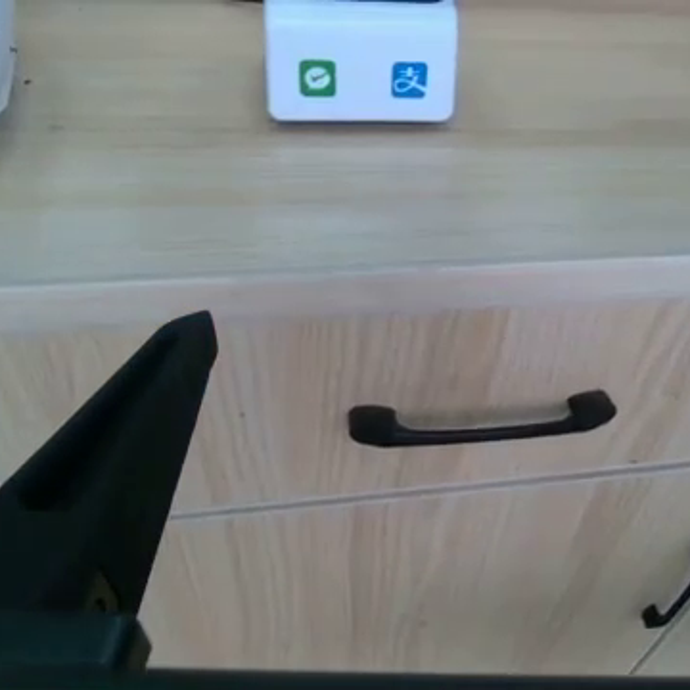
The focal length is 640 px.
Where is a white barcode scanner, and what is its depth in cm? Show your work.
Pixel: (363, 54)
Endpoints: (267, 61), (455, 61)
Span in pixels = 455 - 267 = 188 px
Real span ≈ 8.8 cm
Depth = focal length × real span / span in pixels = 640 × 8.8 / 188 = 30.0 cm
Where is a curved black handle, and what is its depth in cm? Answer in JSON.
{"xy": [374, 430], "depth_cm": 27.0}
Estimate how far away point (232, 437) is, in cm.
27.2
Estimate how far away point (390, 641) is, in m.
0.454
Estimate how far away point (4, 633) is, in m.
0.063
